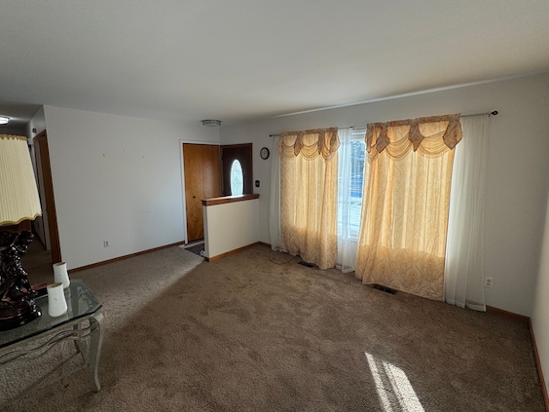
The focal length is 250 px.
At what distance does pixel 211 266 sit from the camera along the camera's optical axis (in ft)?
12.3

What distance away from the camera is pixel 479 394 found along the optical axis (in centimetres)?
172

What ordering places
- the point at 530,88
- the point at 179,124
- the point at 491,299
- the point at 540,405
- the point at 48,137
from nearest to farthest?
the point at 540,405, the point at 530,88, the point at 491,299, the point at 48,137, the point at 179,124

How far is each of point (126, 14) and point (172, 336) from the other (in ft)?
7.70

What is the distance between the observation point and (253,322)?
243cm

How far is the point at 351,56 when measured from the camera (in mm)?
1774

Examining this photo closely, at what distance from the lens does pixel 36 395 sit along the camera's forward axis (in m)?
1.66

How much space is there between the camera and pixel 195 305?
2.71 metres

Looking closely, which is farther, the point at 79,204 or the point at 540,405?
the point at 79,204

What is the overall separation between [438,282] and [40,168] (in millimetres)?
5632

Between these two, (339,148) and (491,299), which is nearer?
(491,299)

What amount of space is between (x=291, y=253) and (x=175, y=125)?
3.01m

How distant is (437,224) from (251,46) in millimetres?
2520

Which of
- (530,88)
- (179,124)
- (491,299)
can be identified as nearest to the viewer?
(530,88)

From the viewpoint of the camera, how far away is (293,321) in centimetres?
246

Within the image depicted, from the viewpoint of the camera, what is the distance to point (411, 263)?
2.94 m

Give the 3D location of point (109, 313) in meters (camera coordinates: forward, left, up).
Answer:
(2.56, 1.67, -1.08)

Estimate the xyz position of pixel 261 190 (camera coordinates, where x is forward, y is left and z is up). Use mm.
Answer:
(4526, 244, 290)

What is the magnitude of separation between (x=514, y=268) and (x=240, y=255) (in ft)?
10.8

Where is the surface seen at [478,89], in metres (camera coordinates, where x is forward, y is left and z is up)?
(2.41, -1.95, 1.12)

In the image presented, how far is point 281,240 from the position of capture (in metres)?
4.23

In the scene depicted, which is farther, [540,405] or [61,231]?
[61,231]

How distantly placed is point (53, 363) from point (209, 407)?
1342mm
